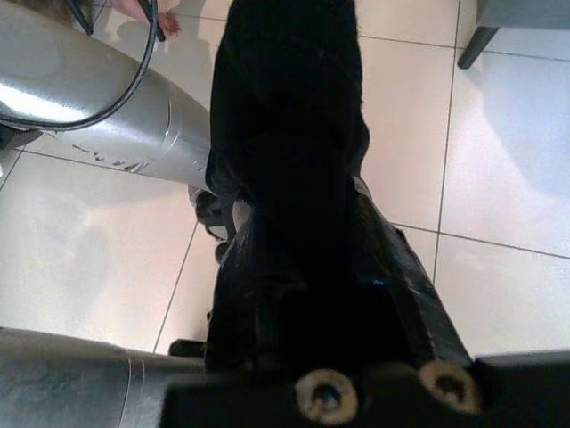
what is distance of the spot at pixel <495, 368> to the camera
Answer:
The camera sees the spot at pixel <495, 368> at a depth of 0.057 m.
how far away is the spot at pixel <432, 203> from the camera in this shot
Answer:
From the lens, the spot at pixel <432, 203> is about 0.787 m away.
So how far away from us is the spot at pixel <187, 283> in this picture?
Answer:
The scene depth at the spot at pixel <187, 283> is 0.759 m.
